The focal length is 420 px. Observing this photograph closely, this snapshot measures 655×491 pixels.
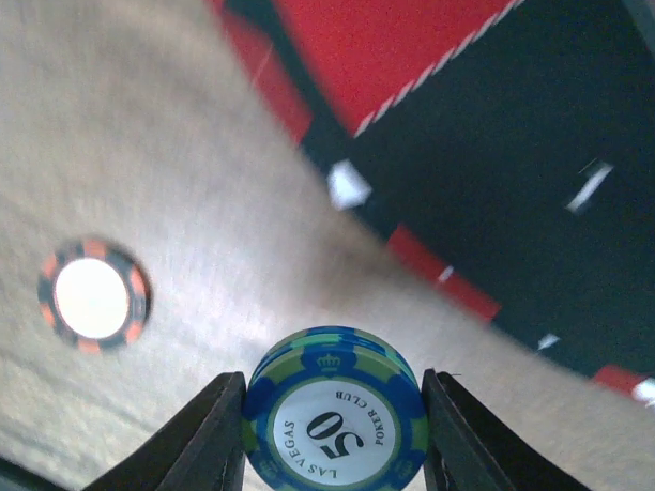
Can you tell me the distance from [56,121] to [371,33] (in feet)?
0.35

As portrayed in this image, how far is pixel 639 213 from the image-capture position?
131mm

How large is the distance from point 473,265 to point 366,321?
0.133 feet

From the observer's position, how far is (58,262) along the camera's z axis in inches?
5.68

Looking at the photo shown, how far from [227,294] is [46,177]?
2.92 inches

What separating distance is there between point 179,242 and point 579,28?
14.3 cm

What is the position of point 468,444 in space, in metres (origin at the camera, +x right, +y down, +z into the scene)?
(0.022, 0.032, 0.066)

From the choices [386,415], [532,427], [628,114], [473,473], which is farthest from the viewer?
[532,427]

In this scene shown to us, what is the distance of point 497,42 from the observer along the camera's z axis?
0.12 m

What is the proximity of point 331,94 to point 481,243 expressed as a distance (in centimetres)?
6.8

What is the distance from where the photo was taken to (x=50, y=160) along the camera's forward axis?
0.14 meters

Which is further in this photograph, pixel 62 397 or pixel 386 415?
pixel 62 397

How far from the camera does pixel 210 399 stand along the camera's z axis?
0.08 meters

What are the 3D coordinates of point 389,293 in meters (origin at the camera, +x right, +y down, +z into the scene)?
(0.021, 0.016, 0.143)

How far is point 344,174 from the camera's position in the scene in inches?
5.28

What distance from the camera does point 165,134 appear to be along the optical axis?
13.8 centimetres

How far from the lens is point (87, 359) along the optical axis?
153 mm

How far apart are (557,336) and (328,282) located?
0.260ft

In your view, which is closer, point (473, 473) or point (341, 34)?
point (473, 473)

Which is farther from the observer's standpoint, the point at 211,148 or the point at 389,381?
the point at 211,148

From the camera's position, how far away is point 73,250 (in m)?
0.14

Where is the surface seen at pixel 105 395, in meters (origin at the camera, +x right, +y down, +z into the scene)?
(-0.084, 0.056, 0.155)

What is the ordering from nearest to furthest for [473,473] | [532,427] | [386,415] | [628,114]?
[473,473], [386,415], [628,114], [532,427]
